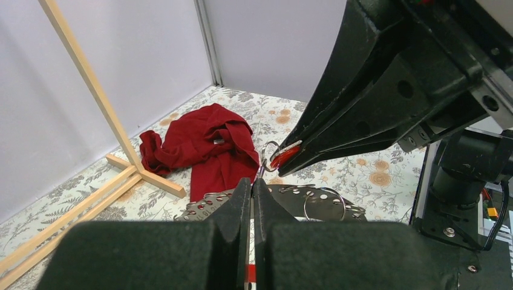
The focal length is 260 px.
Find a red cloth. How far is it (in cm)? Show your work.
Location: (223, 161)
Endpoints: (151, 171), (250, 136)
Size in the image = √((250 - 151)² + (171 - 136)²) = 105 px
Physical size ≈ 23.8 cm
Depth = focal length × physical size / size in the image = 260 × 23.8 / 105 = 58.9 cm
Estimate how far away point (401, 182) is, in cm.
48.8
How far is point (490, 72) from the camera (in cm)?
8.2
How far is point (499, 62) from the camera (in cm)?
8.2
